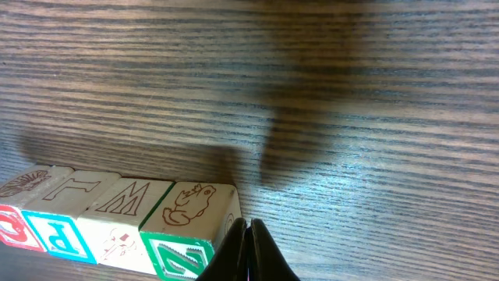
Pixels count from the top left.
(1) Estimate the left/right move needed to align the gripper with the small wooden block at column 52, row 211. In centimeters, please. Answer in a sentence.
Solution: The horizontal offset in the image from the tool tip to the small wooden block at column 52, row 211 is 8.1 centimeters to the left.
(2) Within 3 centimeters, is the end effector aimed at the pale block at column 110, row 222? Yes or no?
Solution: no
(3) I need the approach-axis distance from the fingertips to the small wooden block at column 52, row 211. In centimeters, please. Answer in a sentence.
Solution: Along where the gripper points, the separation between its tips and the small wooden block at column 52, row 211 is 1.1 centimeters.
